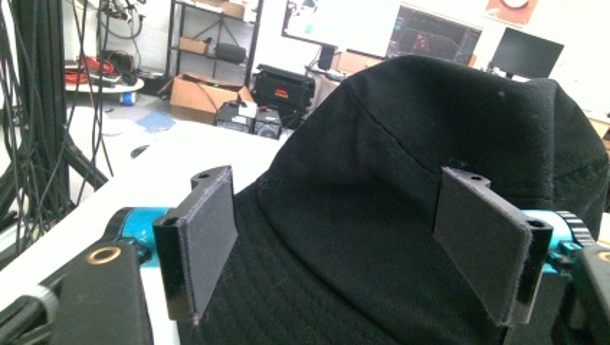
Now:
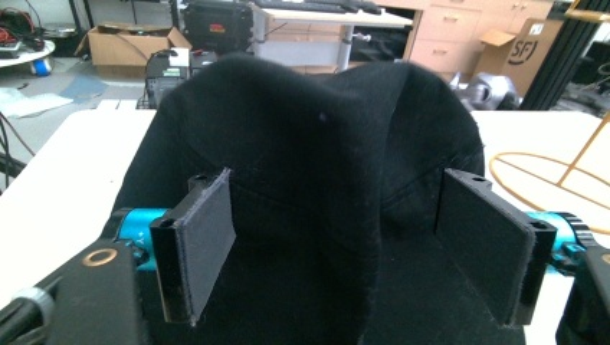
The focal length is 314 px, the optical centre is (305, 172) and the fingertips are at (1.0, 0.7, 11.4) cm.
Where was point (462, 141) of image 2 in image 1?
[592, 157]
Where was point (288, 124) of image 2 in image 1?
[460, 102]
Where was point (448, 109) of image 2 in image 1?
[579, 128]
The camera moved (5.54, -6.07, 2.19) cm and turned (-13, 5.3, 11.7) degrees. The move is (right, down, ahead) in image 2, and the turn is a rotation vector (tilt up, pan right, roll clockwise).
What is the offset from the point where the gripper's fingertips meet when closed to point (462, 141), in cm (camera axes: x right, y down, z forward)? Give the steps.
In image 1: (592, 157)
Lens distortion: small
With the camera's turn undone = (592, 157) rotated by (13, -5.3, -11.7) degrees = (541, 33)
Parallax in y = 33 - 141 = -108 px
Pixels from centre = 33 - 172 = -139 px
Depth = (focal length × move down - pixels from centre × move ahead) / parallax = (314 × (-6.07) - (-139) × 2.19) / (-108) = (-1905.98 - (-304.41)) / (-108) = -1601.57 / (-108) = 14.8 cm
Right of the camera = (x - centre x) × depth / focal length = (462 - 305) × 14.8 / 314 = 7.4 cm
Down from the camera = (y - centre y) × depth / focal length = (141 - 172) × 14.8 / 314 = -1.5 cm
From the fingertips = (right, down, depth) - fingertips = (7.4, -1.5, 14.8) - (1.0, 0.7, 11.4) = (6.4, -2.2, 3.4) cm
Would the fingertips close on that exact spot? no
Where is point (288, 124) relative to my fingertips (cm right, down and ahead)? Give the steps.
In image 1: (460, 102)
Lens distortion: small
With the camera's turn undone = (460, 102) rotated by (13, -5.3, -11.7) degrees = (412, -3)
Parallax in y = -3 - 124 = -127 px
Pixels from centre = -3 - 172 = -175 px
Depth = (focal length × move down - pixels from centre × move ahead) / parallax = (314 × (-6.07) - (-175) × 2.19) / (-127) = (-1905.98 - (-383.25)) / (-127) = -1522.73 / (-127) = 12.0 cm
Right of the camera = (x - centre x) × depth / focal length = (288 - 305) × 12.0 / 314 = -0.6 cm
Down from the camera = (y - centre y) × depth / focal length = (124 - 172) × 12.0 / 314 = -1.8 cm
From the fingertips = (right, down, depth) - fingertips = (-0.6, -1.8, 12.0) - (1.0, 0.7, 11.4) = (-1.6, -2.5, 0.6) cm
Would the fingertips close on that exact spot? no
